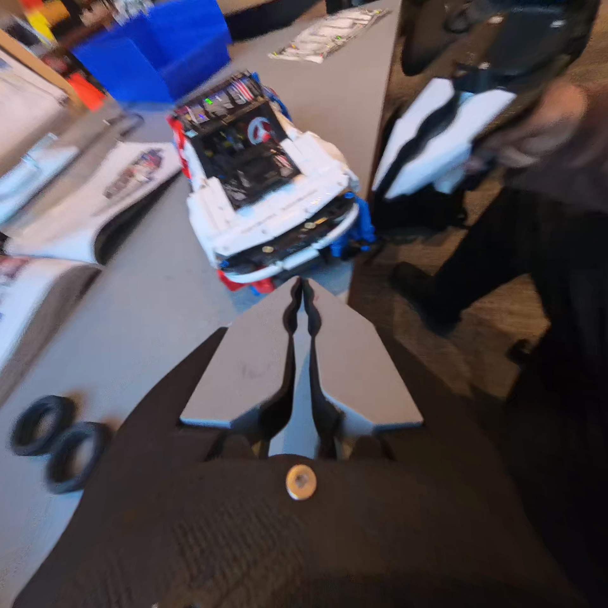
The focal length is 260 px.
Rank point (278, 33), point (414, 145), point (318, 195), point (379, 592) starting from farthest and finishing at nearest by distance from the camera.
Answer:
point (278, 33) > point (414, 145) > point (318, 195) > point (379, 592)

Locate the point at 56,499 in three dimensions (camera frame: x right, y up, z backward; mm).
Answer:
(-170, -134, -175)

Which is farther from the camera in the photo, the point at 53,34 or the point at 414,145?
the point at 53,34

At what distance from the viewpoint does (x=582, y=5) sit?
170 millimetres

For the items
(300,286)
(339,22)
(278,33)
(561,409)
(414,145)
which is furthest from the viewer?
(278,33)

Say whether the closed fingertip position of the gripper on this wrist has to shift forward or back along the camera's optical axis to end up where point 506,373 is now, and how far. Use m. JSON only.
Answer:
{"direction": "forward", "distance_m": 0.594}

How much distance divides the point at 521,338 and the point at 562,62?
788mm

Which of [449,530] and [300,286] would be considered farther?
[300,286]

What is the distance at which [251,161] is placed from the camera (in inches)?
7.89

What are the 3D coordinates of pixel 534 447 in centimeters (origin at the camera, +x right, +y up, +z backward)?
(21.9, -13.7, -24.2)

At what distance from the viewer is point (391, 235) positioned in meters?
1.089

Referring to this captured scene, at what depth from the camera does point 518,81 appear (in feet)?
0.583

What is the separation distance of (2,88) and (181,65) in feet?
0.961

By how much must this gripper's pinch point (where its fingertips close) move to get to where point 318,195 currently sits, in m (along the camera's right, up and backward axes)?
(0.010, 0.057, -0.018)

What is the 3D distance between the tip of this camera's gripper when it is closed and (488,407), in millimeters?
831

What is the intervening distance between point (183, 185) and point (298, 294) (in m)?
0.324

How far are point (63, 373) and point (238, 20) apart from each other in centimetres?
85.2

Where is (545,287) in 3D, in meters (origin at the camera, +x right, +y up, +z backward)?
(0.304, 0.021, -0.321)

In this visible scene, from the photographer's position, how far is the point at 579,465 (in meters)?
0.214

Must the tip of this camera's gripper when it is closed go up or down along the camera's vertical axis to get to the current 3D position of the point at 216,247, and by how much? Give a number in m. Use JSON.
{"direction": "up", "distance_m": 0.024}

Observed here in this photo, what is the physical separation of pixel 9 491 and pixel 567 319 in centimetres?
52.6

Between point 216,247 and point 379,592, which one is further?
point 216,247

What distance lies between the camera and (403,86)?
1.472 metres

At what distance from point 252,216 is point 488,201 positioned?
120.8cm

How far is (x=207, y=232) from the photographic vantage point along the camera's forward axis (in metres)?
0.185

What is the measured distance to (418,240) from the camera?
1.052m

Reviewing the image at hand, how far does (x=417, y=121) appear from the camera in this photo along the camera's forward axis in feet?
0.680
